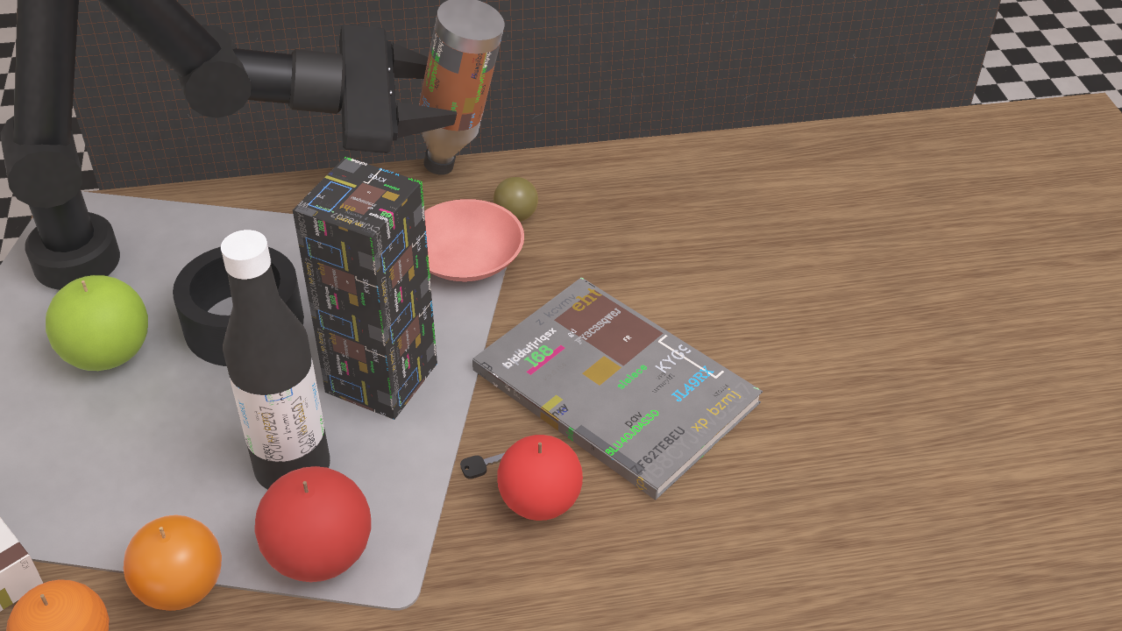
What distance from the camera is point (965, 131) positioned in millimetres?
1335

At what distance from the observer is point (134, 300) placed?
1056 mm

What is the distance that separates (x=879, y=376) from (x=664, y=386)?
0.189 metres

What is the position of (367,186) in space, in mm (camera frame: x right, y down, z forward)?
(-142, -95, 941)

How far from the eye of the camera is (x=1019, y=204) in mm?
1251

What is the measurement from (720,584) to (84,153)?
6.303ft

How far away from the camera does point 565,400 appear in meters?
1.041

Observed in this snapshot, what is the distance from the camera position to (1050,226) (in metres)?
1.228

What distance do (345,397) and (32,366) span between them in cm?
27.2

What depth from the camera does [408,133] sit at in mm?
1171

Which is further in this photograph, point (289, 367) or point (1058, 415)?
point (1058, 415)

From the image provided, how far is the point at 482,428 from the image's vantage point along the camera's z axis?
3.414 feet

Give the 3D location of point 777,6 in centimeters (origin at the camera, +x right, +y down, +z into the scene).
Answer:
(26.5, -37.8, 156.2)

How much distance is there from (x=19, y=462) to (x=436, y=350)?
34.0cm

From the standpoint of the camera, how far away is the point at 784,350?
1107 millimetres

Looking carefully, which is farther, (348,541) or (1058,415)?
(1058,415)

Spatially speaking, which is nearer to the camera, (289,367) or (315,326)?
(289,367)
